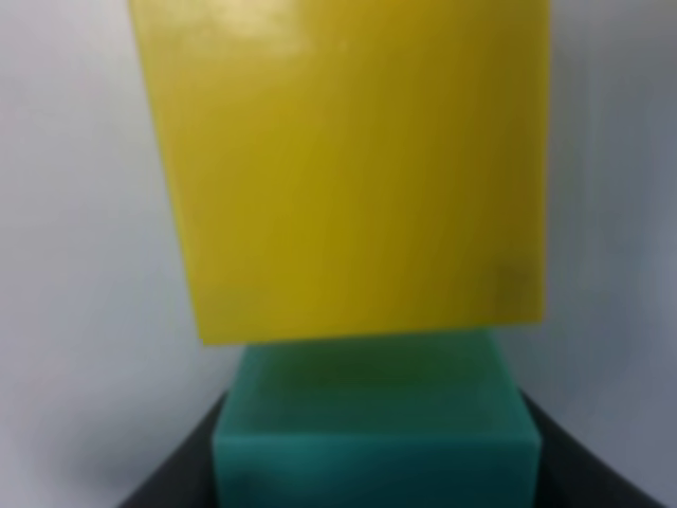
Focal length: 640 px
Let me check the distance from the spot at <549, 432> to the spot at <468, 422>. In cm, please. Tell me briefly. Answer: Just about 2.6 centimetres.
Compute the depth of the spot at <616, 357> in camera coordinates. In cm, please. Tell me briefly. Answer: Approximately 14.0 centimetres.
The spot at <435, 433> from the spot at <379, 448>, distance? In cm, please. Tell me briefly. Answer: approx 0.9 centimetres
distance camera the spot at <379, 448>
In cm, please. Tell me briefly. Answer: Around 9.5 centimetres.
